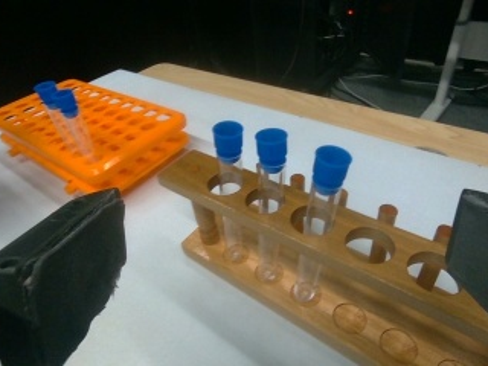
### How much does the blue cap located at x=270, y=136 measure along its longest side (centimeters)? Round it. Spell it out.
two centimetres

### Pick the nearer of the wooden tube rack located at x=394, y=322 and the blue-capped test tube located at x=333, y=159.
the blue-capped test tube

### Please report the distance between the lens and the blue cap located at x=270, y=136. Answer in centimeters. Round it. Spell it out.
seventeen centimetres

